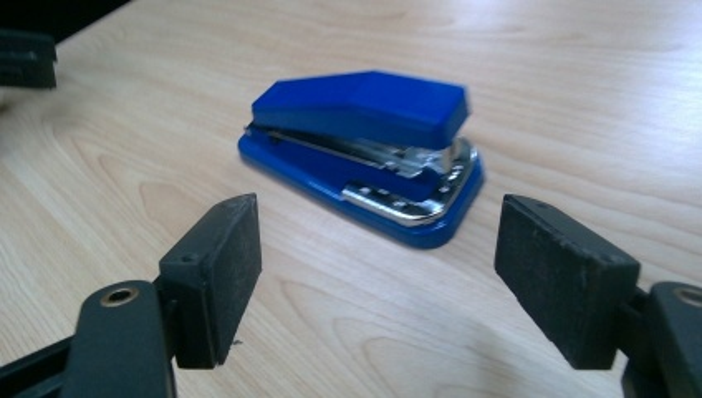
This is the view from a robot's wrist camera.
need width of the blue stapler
Roughly 6.6cm.

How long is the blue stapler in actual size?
Roughly 11.5cm.

